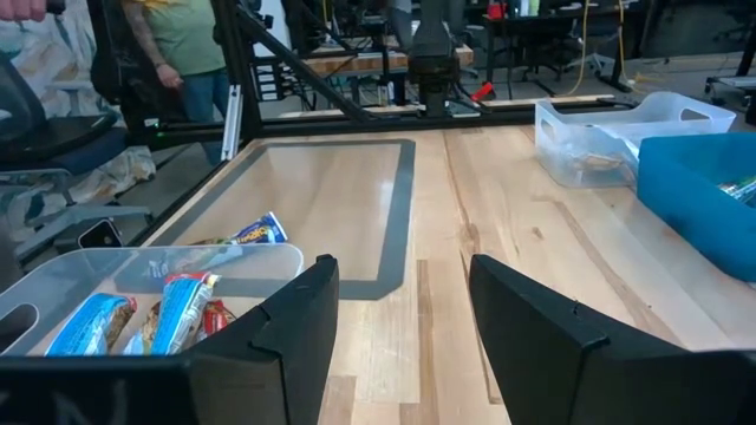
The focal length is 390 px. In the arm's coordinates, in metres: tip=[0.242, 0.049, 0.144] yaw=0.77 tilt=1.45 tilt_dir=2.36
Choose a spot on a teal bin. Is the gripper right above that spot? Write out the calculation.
Teal bin: at (683, 177)
Where the gripper would land: below the image
Gap right in the image ≈ 0.270 m
Gap up in the image ≈ 0.247 m
Image right, in the arm's axes = (cos(yaw), sin(yaw)) = (cos(0.77), sin(0.77)) = (0.718, 0.696)
Image up, in the arm's axes = (-sin(yaw), cos(yaw)) = (-0.696, 0.718)
Move = gap right × image right + gap up × image up = 0.270 × (0.718, 0.696) + 0.247 × (-0.696, 0.718) = (0.022, 0.365) m
New position = tip + move = (0.242, 0.049) + (0.022, 0.365) = (0.264, 0.414) m
Length of the move = √(0.022² + 0.365²) = 0.366 m
Lined up (within 0.02 m)? 0.366 ≥ 0.02, so no
